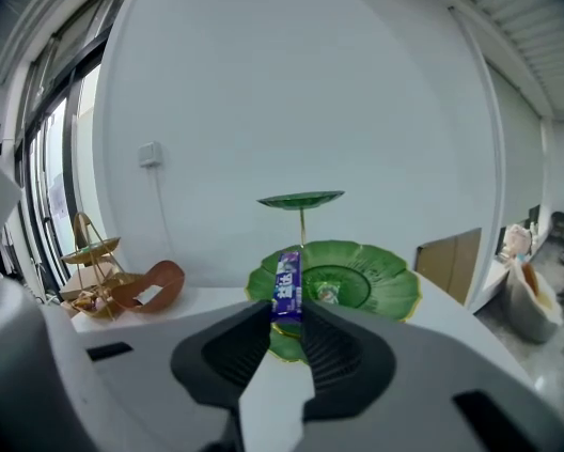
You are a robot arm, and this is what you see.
I'm trying to tell which is farther from the camera, the surface at (251,310) or the slim purple packet. Reply in plain English. If something is missing from the image, reply none. I'd go with the slim purple packet.
Does the surface at (339,287) fall at a range of less than 0.14 meters from the camera? Yes or no? no
Where in the image do you see a green leaf-shaped dish, and how far from the camera (in meters)? If something is missing from the image, reply none. (371,283), 0.18 meters
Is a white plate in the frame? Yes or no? no
